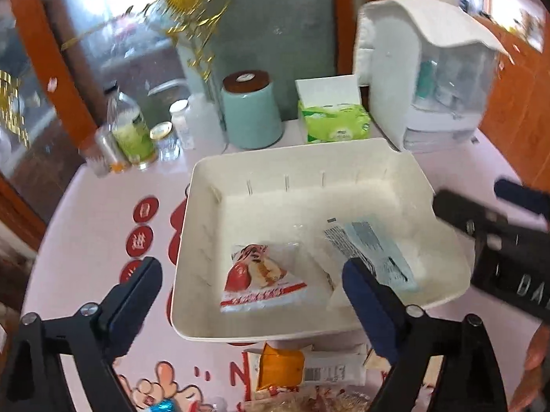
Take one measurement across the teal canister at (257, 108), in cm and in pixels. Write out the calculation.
Physical size ≈ 9.9 cm
Endpoints: (224, 115), (276, 104)
Size in pixels = √((276 - 224)² + (115 - 104)²) = 53 px
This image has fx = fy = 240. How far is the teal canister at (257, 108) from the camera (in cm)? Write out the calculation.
Distance from the camera = focal length × physical size / size in pixels = 240 × 9.9 / 53 = 44.8 cm
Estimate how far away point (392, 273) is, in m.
0.226
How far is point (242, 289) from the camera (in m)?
0.238
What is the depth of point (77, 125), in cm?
47.4
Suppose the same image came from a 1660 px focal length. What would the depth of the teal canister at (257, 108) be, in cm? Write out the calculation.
Distance from the camera = focal length × physical size / size in pixels = 1660 × 9.9 / 53 = 310.1 cm
